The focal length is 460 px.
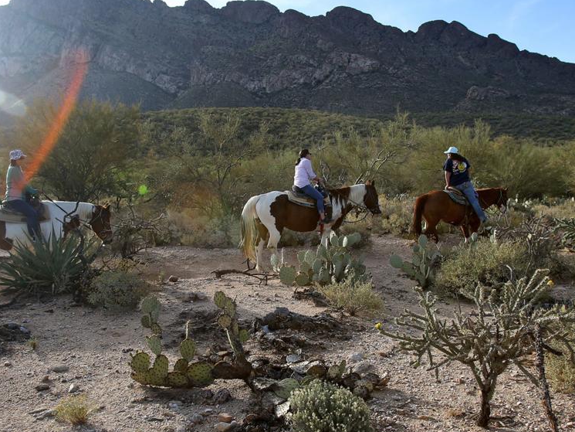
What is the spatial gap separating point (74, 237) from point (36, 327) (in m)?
2.06

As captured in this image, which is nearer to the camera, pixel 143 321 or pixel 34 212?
pixel 143 321

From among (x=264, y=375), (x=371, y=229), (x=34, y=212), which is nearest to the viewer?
(x=264, y=375)

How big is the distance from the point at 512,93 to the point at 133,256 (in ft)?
208

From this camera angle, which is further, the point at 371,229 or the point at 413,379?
the point at 371,229

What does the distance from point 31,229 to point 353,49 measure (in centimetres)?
7271

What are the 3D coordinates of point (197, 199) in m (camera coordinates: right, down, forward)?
(-3.29, -0.59, 16.65)

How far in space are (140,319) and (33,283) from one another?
2.28 m

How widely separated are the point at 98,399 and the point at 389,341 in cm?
324

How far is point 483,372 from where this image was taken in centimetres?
349

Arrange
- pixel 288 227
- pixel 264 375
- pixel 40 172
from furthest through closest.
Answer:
1. pixel 40 172
2. pixel 288 227
3. pixel 264 375

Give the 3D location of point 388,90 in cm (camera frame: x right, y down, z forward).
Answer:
(1249, -1568, 5943)

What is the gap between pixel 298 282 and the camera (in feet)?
25.5

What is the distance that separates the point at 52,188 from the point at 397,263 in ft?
45.1

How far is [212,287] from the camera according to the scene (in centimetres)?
806

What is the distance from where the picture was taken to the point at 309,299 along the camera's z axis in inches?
281

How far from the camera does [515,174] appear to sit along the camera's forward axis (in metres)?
19.6

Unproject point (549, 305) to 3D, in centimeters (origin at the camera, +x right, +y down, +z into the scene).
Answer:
(377, 130, 703)

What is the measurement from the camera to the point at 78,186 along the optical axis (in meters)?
16.7

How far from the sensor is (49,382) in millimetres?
4479

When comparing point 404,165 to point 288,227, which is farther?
point 404,165

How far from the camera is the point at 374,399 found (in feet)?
13.5

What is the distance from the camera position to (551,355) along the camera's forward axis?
15.0ft
